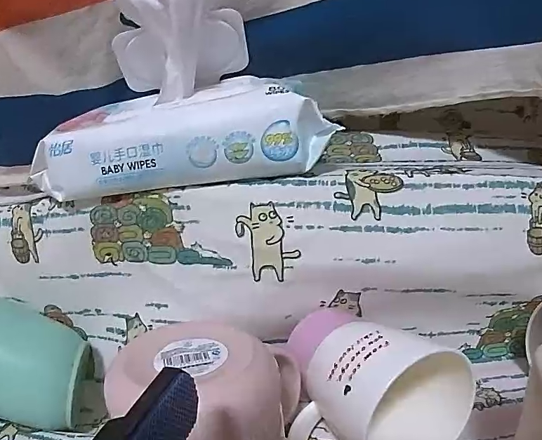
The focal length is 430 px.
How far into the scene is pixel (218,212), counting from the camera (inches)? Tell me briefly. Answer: The camera is separated from pixel (218,212) by 11.3 inches.
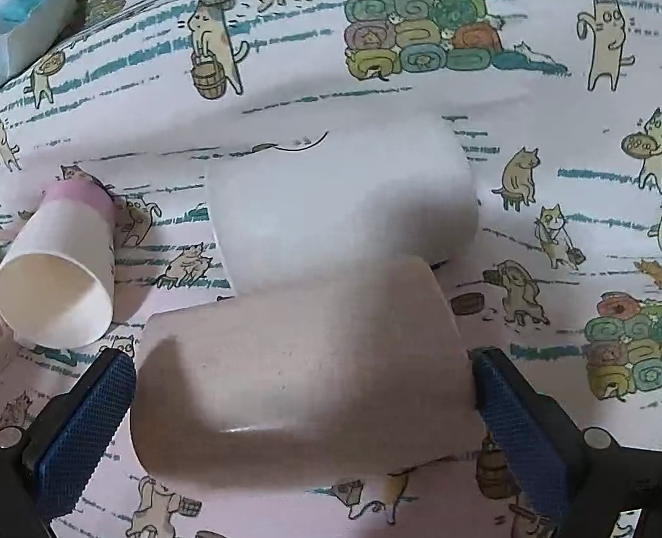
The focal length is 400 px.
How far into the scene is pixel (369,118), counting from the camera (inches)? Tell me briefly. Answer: The camera is separated from pixel (369,118) by 7.2 inches.
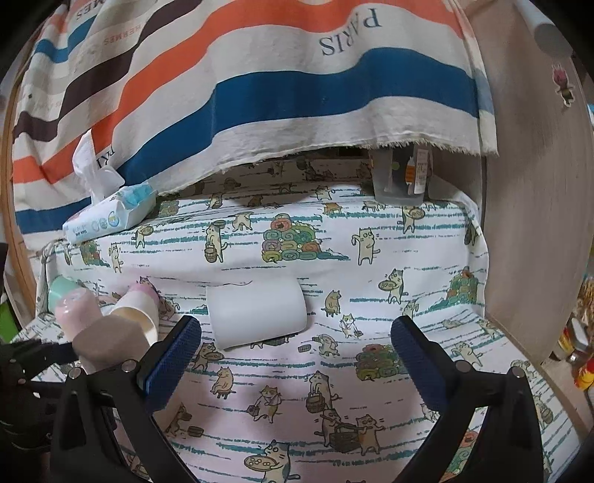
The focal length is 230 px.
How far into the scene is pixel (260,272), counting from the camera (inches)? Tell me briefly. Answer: The camera is separated from pixel (260,272) by 11.6 inches.
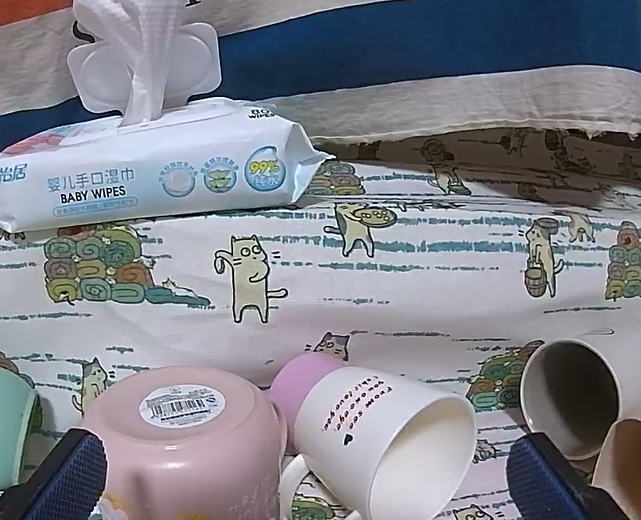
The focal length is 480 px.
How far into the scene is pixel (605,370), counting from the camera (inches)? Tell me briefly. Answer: The camera is separated from pixel (605,370) by 12.3 inches.
